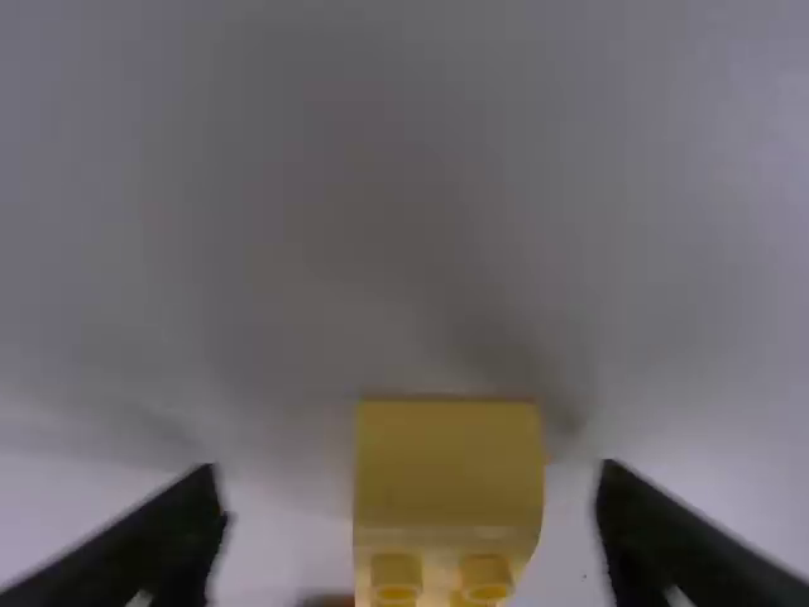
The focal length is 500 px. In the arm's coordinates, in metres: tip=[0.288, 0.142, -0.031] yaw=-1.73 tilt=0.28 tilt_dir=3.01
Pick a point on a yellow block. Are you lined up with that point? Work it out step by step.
Yellow block: pixel (449, 474)
Spot straight below the gripper: (409, 491)
Gap right in the image ≈ 0.007 m
Gap up in the image ≈ 0.014 m
Image right, in the arm's axes = (cos(yaw), sin(yaw)) = (cos(-1.73), sin(-1.73)) = (-0.159, -0.987)
Image up, in the arm's axes = (-sin(yaw), cos(yaw)) = (0.987, -0.159)
Move = gap right * image right + gap up * image up = 0.007 * (-0.159, -0.987) + 0.014 * (0.987, -0.159) = (0.013, -0.009) m
Goal = tip + move = (0.288, 0.142) + (0.013, -0.009) = (0.301, 0.133) m
Length of the move = sqrt(0.013^2 + (-0.009)^2) = 0.016 m
Lined up (within 0.02 m)? 0.016 < 0.02, so yes
